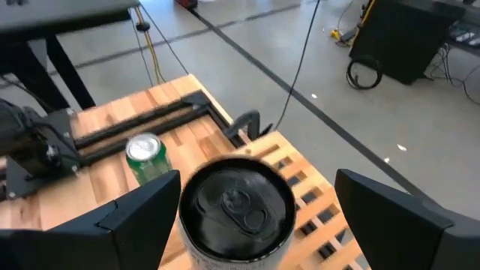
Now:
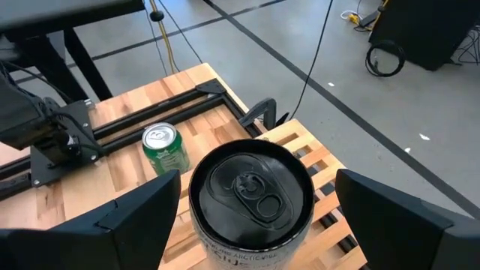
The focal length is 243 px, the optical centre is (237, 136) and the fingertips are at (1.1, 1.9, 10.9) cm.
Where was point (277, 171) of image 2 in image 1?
[260, 186]
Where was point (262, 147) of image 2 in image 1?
[246, 163]
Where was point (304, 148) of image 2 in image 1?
[284, 160]
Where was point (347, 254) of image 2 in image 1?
[325, 261]
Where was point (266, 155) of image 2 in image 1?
[250, 170]
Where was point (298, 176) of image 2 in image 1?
[280, 189]
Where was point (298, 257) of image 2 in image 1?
[282, 265]
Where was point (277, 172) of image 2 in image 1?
[260, 187]
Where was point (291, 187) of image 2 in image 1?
[274, 200]
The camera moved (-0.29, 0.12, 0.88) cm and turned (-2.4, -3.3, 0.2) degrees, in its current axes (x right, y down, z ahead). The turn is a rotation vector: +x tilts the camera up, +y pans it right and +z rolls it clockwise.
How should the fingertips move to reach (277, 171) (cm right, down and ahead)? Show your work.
Same point in image 1: (260, 186)
Lens distortion: small
Corrected for the turn = (260, 186) rotated by (2.4, 3.3, -0.2) degrees = (274, 176)
Shift in y = 176 - 171 = 5 px, too small to triangulate
Depth ≈ 11.6 cm
Right of the camera = (x - centre x) * depth / focal length = (277 - 237) * 11.6 / 243 = 1.9 cm
Down from the camera = (y - centre y) * depth / focal length = (171 - 136) * 11.6 / 243 = 1.7 cm
From the fingertips = (right, down, depth) - fingertips = (1.9, 1.7, 11.6) - (1.1, 1.9, 10.9) = (0.8, -0.2, 0.7) cm
Between the fingers? maybe
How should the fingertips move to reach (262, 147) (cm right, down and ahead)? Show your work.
Same point in image 1: (246, 163)
Lens distortion: small
Corrected for the turn = (246, 163) rotated by (2.4, 3.3, -0.2) degrees = (260, 153)
Shift in y = 153 - 147 = 6 px, too small to triangulate
Depth ≈ 12.4 cm
Right of the camera = (x - centre x) * depth / focal length = (262 - 237) * 12.4 / 243 = 1.3 cm
Down from the camera = (y - centre y) * depth / focal length = (147 - 136) * 12.4 / 243 = 0.6 cm
From the fingertips = (right, down, depth) - fingertips = (1.3, 0.6, 12.4) - (1.1, 1.9, 10.9) = (0.2, -1.3, 1.5) cm
Between the fingers? no
